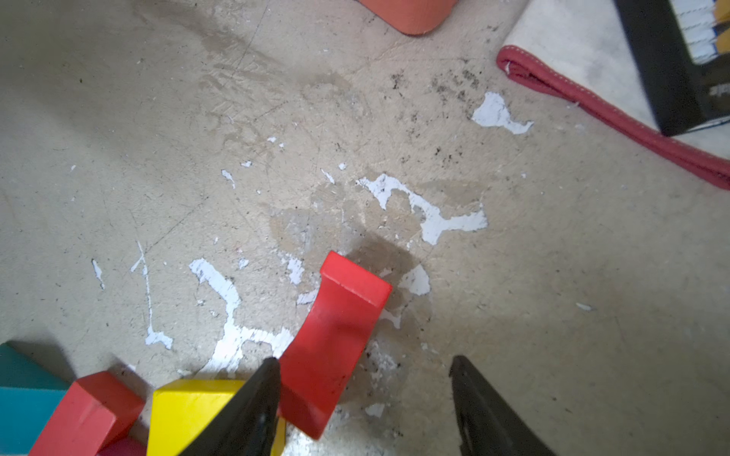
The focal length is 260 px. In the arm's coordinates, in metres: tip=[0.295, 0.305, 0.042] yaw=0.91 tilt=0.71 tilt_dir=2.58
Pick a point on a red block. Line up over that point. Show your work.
Red block: at (323, 353)
Going straight down, the gripper lands at: (367, 353)
Gap right in the image ≈ -0.018 m
Gap up in the image ≈ 0.002 m
Image right, in the arm's axes = (cos(yaw), sin(yaw)) = (cos(0.91), sin(0.91)) = (0.614, 0.790)
Image up, in the arm's axes = (-sin(yaw), cos(yaw)) = (-0.790, 0.614)
Move = gap right · image right + gap up · image up = -0.018 · (0.614, 0.790) + 0.002 · (-0.790, 0.614) = (-0.013, -0.013) m
New position = tip + move = (0.295, 0.305) + (-0.013, -0.013) = (0.282, 0.292) m
Distance to move = √((-0.013)² + (-0.013)²) = 0.018 m
Lined up already (within 0.02 m)? 0.018 < 0.02, so yes
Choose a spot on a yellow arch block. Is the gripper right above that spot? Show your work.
Yellow arch block: at (188, 402)
Going straight down, the gripper lands at: (367, 353)
Gap right in the image ≈ -0.080 m
Gap up in the image ≈ -0.018 m
Image right, in the arm's axes = (cos(yaw), sin(yaw)) = (cos(0.91), sin(0.91)) = (0.614, 0.790)
Image up, in the arm's axes = (-sin(yaw), cos(yaw)) = (-0.790, 0.614)
Move = gap right · image right + gap up · image up = -0.080 · (0.614, 0.790) + (-0.018) · (-0.790, 0.614) = (-0.035, -0.074) m
New position = tip + move = (0.295, 0.305) + (-0.035, -0.074) = (0.260, 0.231) m
Distance to move = √((-0.035)² + (-0.074)²) = 0.082 m
Lined up (within 0.02 m)? 0.082 ≥ 0.02, so no
